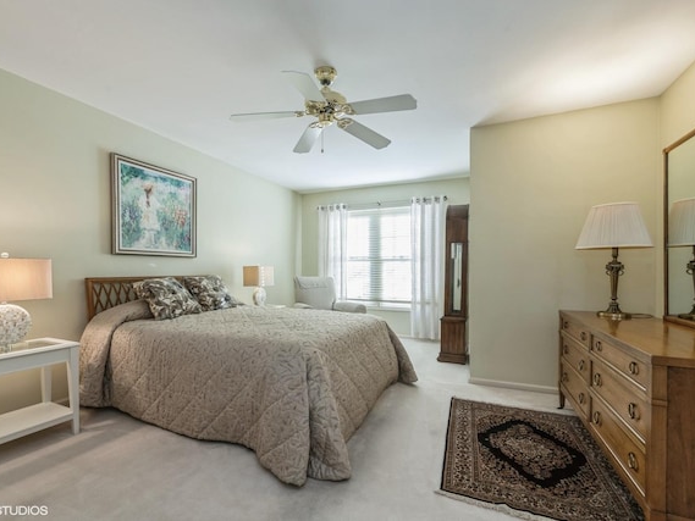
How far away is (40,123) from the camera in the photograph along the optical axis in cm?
249

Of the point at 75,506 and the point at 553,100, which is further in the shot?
the point at 553,100

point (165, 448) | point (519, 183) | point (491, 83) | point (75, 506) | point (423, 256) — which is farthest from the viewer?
point (423, 256)

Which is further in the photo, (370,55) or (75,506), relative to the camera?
(370,55)

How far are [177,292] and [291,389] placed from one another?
5.75 feet

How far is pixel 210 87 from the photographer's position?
2508 mm

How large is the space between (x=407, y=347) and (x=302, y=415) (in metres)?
3.23

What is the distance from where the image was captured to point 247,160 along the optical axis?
4238 mm

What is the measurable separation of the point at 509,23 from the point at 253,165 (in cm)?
335

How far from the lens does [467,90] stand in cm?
260

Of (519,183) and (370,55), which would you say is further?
(519,183)

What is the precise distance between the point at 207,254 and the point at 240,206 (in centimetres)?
90

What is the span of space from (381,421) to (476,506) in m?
0.95

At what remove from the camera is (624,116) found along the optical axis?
2821mm

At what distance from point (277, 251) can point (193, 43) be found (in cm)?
363

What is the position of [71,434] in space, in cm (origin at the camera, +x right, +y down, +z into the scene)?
(-184, 116, 218)

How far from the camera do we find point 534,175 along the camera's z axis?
309 cm

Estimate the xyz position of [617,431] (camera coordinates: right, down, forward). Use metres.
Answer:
(1.30, 0.83, 1.66)

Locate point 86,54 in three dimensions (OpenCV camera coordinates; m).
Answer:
(-1.68, -1.33, 2.10)

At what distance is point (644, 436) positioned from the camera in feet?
4.66

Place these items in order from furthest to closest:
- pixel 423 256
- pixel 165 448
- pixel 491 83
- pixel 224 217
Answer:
pixel 423 256 → pixel 224 217 → pixel 491 83 → pixel 165 448

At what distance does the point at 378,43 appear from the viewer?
203 centimetres

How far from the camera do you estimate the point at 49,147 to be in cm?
255
